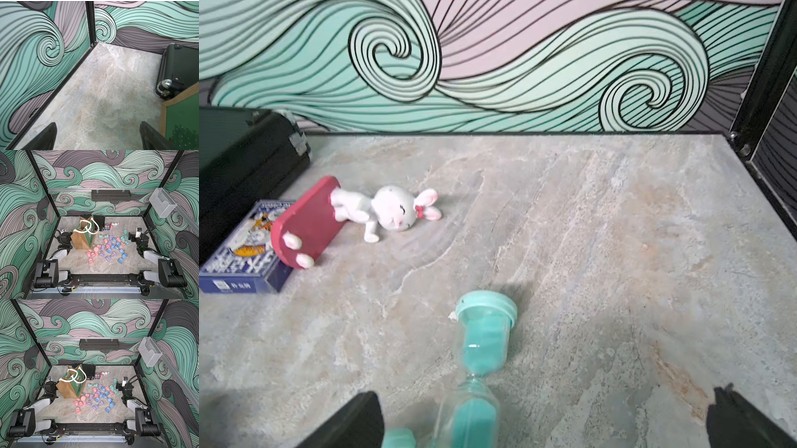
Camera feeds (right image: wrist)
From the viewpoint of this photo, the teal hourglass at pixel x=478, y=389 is 0.213 metres away.
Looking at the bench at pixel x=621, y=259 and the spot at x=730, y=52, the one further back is the spot at x=730, y=52.
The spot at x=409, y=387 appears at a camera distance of 0.245 metres.
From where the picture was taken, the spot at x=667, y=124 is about 0.473 metres away.
